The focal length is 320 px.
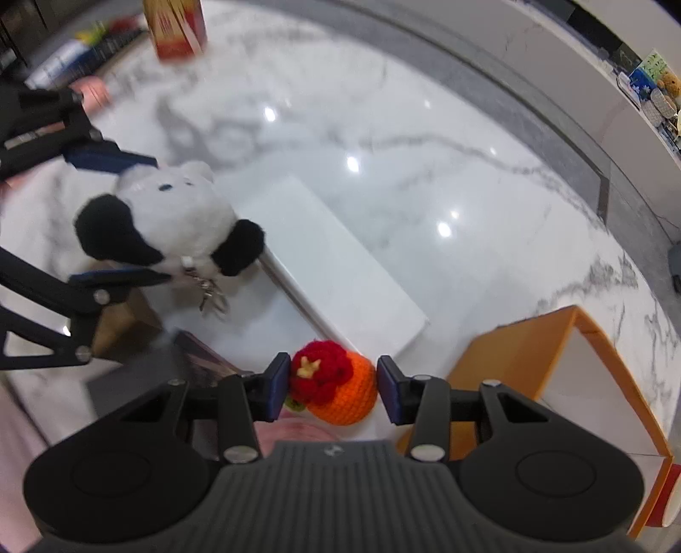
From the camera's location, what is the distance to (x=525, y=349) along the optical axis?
15.7 centimetres

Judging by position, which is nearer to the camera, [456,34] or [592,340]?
[592,340]

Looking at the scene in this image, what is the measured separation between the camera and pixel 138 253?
0.127 metres

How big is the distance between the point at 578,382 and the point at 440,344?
11.8 cm

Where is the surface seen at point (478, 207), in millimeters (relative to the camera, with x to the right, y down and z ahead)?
(140, -78, 286)

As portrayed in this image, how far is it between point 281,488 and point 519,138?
1209 millimetres

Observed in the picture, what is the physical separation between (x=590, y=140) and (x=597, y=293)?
4.318 feet

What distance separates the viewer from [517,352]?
16.3cm

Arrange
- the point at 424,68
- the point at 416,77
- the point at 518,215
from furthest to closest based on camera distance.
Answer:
the point at 424,68, the point at 416,77, the point at 518,215

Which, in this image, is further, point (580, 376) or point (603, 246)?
point (603, 246)

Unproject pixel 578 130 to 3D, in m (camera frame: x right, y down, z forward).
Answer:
(1.095, -0.708, 1.001)

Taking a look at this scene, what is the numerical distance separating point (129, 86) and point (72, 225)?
20.7 cm

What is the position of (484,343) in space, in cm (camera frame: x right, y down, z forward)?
(11.1, 4.2, 21.9)

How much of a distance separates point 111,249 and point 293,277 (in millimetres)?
122

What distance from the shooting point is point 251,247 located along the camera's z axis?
0.173 m

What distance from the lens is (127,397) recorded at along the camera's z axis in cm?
15.4

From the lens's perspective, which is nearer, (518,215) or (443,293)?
(443,293)

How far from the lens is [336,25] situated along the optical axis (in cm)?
97.1

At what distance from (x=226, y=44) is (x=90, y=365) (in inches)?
16.43

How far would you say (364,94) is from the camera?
0.312 meters

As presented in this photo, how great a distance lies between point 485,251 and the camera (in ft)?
0.898

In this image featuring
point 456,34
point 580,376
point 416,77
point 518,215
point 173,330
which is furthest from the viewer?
point 456,34

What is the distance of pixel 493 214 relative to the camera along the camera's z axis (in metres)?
0.287
